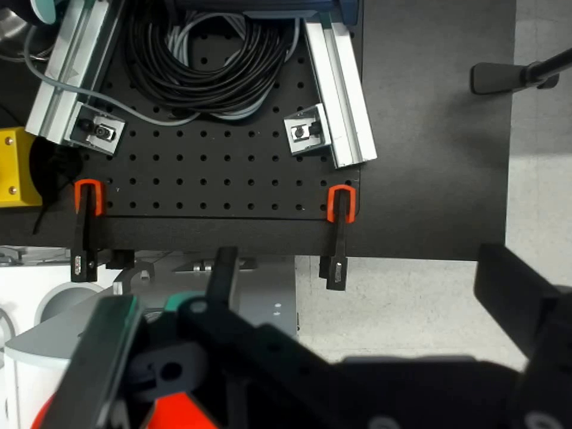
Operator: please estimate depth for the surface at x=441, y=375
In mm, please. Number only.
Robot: 93
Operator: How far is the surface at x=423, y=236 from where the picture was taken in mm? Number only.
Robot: 470
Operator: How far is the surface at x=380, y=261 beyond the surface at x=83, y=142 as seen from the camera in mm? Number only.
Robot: 748
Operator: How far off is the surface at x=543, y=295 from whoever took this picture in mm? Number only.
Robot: 126
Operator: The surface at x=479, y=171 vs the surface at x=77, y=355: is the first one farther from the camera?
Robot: yes
